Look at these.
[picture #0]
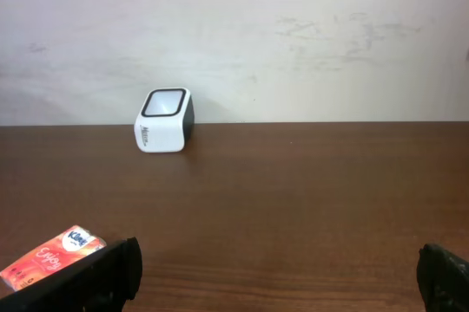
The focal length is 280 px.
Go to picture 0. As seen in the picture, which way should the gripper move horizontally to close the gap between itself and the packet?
left
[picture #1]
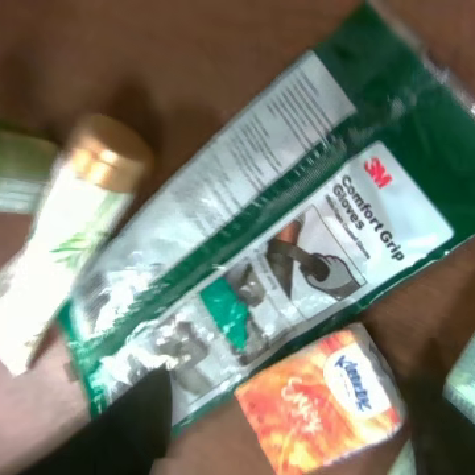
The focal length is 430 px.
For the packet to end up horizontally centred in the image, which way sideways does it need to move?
left
